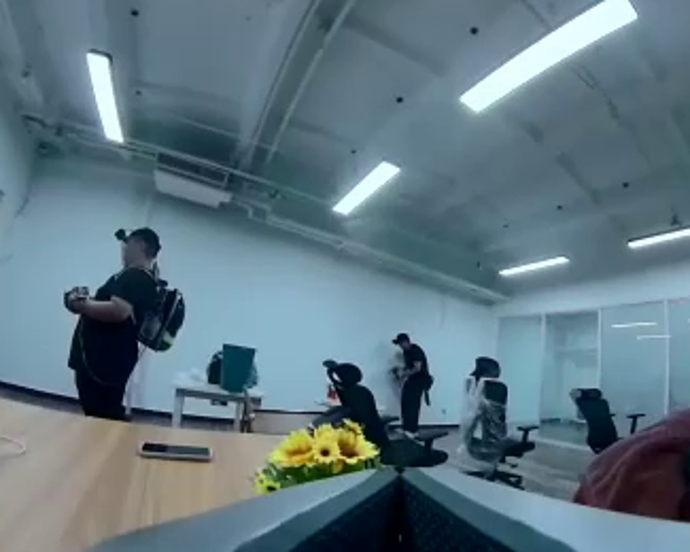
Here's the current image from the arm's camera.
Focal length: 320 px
Prompt: Which has the lower depth value, the point at column 177, row 328 or the point at column 391, row 315? Answer in a sentence.
Response: Of the point at column 391, row 315 and the point at column 177, row 328, the one nearer the lens is the point at column 177, row 328.

Prompt: Where in the image do you see the potted plant, and how far from the camera (in feet)?
Response: column 319, row 449, 1.3 ft

Prompt: Which one is farther, camera-wise: the point at column 204, row 236 or the point at column 527, row 62? Answer in a sentence.
Response: Measured from the camera, the farther of the point at column 204, row 236 and the point at column 527, row 62 is the point at column 204, row 236.

